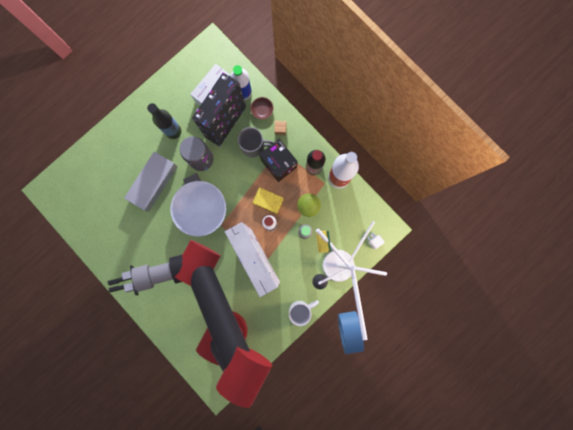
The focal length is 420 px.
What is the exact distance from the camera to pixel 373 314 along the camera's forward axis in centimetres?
207.2

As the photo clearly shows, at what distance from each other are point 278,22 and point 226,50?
0.445m

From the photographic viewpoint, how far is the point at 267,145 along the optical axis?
145.9cm

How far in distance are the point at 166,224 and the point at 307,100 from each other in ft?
3.589

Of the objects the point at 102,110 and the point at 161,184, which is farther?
the point at 102,110

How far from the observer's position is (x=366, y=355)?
205.2cm

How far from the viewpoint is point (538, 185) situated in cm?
213.3

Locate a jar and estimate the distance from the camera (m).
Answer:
(196, 154), 1.330 m

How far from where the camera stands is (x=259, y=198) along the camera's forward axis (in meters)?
1.434

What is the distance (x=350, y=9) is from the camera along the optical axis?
1311 millimetres

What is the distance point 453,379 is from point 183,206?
154.1 centimetres

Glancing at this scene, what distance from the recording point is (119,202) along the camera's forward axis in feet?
4.813

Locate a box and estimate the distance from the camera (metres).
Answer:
[220,109], 1.280 metres

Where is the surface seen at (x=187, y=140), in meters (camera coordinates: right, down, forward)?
(-0.316, -0.236, 1.335)

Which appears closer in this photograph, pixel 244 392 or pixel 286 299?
pixel 244 392

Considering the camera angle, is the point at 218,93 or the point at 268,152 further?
the point at 268,152

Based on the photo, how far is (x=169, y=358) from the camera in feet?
4.628

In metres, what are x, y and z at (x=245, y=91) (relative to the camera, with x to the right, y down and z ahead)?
(-0.139, -0.421, 1.431)

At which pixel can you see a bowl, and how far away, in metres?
(262, 108), 1.494 metres

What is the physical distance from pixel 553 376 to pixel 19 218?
108.68 inches
